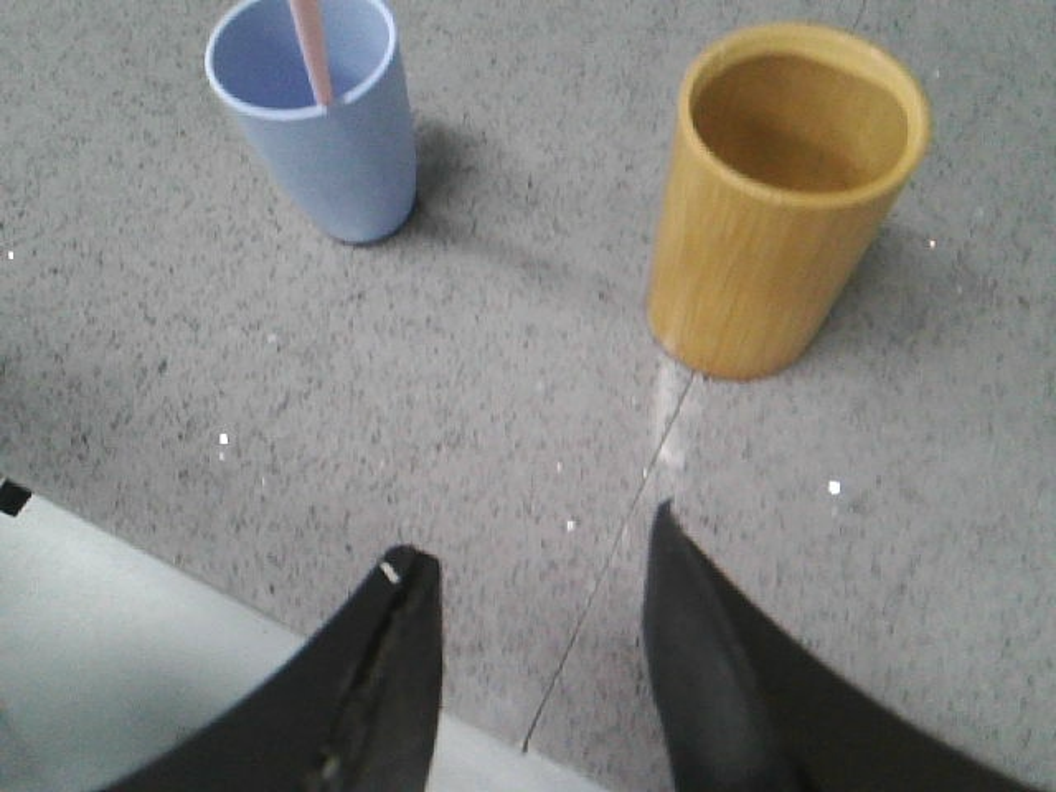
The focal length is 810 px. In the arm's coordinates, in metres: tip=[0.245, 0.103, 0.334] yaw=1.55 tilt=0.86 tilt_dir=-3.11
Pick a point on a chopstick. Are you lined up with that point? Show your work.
Chopstick: at (309, 47)
Going straight down, the gripper lands at: (581, 742)
Offset right in the image ≈ -0.074 m
Offset up in the image ≈ 0.189 m
Image right, in the arm's axes = (cos(yaw), sin(yaw)) = (cos(1.55), sin(1.55)) = (0.021, 1.000)
Image up, in the arm's axes = (-sin(yaw), cos(yaw)) = (-1.000, 0.021)
Move = offset right × image right + offset up × image up = -0.074 × (0.021, 1.000) + 0.189 × (-1.000, 0.021) = (-0.191, -0.070) m
New position = tip + move = (0.245, 0.103) + (-0.191, -0.070) = (0.054, 0.033) m
Distance to move = √((-0.191)² + (-0.070)²) = 0.203 m
Lined up (within 0.02 m)? 0.203 ≥ 0.02, so no
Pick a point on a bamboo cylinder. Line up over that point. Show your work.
Bamboo cylinder: at (784, 197)
Going straight down, the gripper lands at: (581, 742)
Offset right in the image ≈ 0.073 m
Offset up in the image ≈ 0.144 m
Image right, in the arm's axes = (cos(yaw), sin(yaw)) = (cos(1.55), sin(1.55)) = (0.021, 1.000)
Image up, in the arm's axes = (-sin(yaw), cos(yaw)) = (-1.000, 0.021)
Move = offset right × image right + offset up × image up = 0.073 × (0.021, 1.000) + 0.144 × (-1.000, 0.021) = (-0.142, 0.076) m
New position = tip + move = (0.245, 0.103) + (-0.142, 0.076) = (0.103, 0.179) m
Distance to move = √((-0.142)² + 0.076²) = 0.161 m
Lined up before the move (within 0.02 m)? 0.161 ≥ 0.02, so no
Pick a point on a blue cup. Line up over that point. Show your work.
Blue cup: at (317, 124)
Going straight down, the gripper lands at: (581, 742)
Offset right in the image ≈ -0.091 m
Offset up in the image ≈ 0.213 m
Image right, in the arm's axes = (cos(yaw), sin(yaw)) = (cos(1.55), sin(1.55)) = (0.021, 1.000)
Image up, in the arm's axes = (-sin(yaw), cos(yaw)) = (-1.000, 0.021)
Move = offset right × image right + offset up × image up = -0.091 × (0.021, 1.000) + 0.213 × (-1.000, 0.021) = (-0.215, -0.087) m
New position = tip + move = (0.245, 0.103) + (-0.215, -0.087) = (0.030, 0.016) m
Distance to move = √((-0.215)² + (-0.087)²) = 0.232 m
Lined up before the move (within 0.02 m)? 0.232 ≥ 0.02, so no
